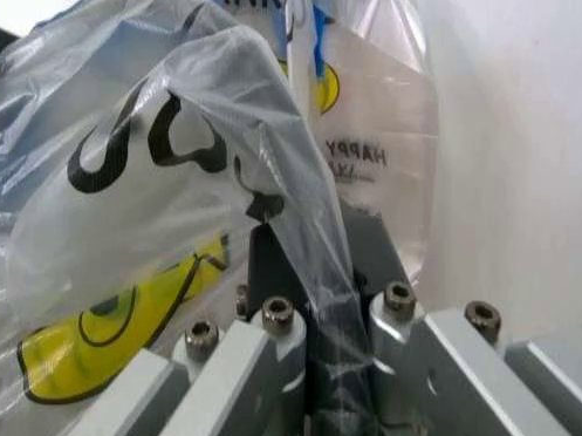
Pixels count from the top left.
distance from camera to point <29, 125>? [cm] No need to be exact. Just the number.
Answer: 13
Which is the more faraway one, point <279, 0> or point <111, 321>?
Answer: point <279, 0>
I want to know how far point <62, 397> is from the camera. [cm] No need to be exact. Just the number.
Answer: 12
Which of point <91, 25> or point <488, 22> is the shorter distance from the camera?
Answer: point <91, 25>
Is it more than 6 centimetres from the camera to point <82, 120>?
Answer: Yes
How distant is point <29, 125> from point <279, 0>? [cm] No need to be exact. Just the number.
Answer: 32
